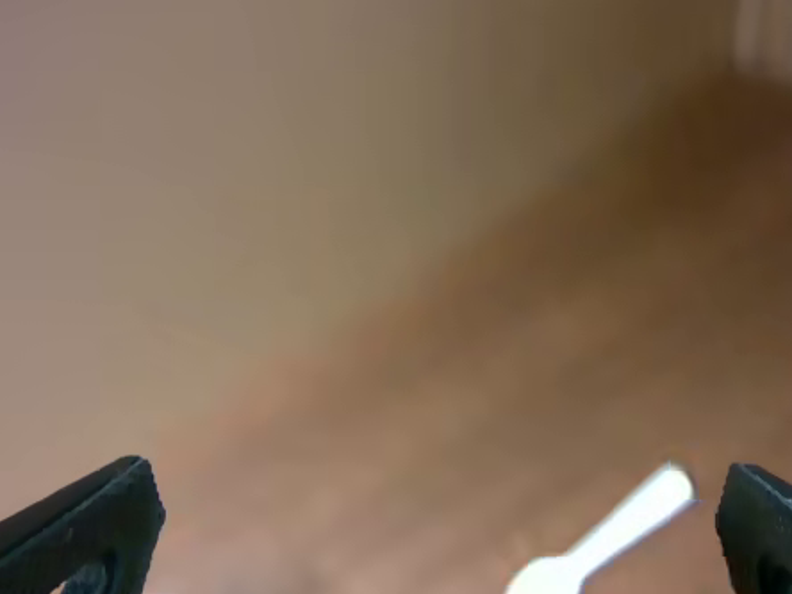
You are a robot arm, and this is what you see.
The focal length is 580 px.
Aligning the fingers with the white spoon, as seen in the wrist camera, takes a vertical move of 11.6in down.
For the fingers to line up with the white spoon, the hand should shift 4.0in right.
